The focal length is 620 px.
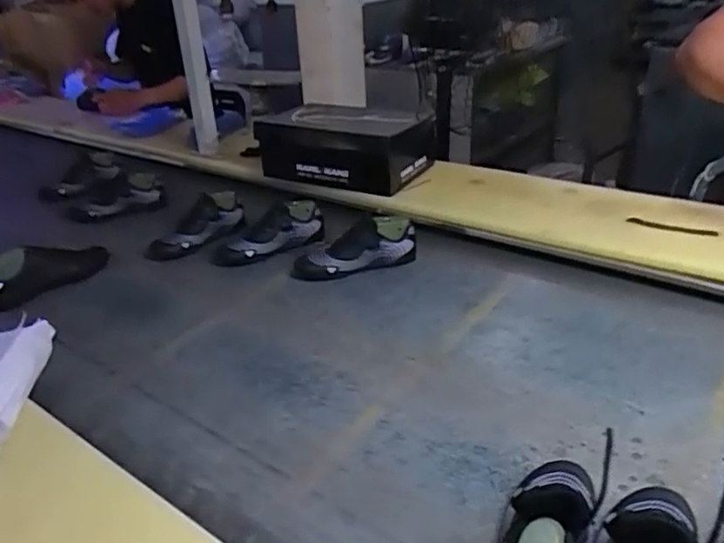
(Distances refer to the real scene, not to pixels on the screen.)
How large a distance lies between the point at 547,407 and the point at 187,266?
72.5cm

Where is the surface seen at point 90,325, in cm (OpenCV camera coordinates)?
(-46.6, 9.2, 104.0)

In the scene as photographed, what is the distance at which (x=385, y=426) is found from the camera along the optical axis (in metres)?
0.79

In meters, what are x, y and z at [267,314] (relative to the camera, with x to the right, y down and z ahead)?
(-0.158, 0.072, 1.029)

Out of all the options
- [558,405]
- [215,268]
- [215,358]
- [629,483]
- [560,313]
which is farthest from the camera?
[215,268]

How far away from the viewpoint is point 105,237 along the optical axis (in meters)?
1.31

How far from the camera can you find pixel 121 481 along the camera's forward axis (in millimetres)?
638

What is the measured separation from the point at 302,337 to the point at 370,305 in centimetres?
14.1

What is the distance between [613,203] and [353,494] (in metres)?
0.84

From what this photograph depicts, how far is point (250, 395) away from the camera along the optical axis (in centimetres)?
84.5

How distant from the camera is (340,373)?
89.1 cm

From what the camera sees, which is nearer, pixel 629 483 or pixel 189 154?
pixel 629 483

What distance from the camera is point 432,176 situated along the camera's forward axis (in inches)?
54.67

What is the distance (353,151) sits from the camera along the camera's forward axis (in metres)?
1.31

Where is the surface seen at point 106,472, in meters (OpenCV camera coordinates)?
(-0.273, 0.215, 0.647)

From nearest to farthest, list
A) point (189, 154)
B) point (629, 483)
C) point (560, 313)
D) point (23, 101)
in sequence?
point (629, 483)
point (560, 313)
point (189, 154)
point (23, 101)

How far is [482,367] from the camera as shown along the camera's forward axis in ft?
2.92

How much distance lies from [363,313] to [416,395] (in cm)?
21.7

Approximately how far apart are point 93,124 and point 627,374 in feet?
6.25

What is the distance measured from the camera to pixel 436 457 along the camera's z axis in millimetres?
744

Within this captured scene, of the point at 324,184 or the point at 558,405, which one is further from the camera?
the point at 324,184

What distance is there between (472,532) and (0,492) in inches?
19.60

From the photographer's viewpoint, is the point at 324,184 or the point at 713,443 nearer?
the point at 713,443
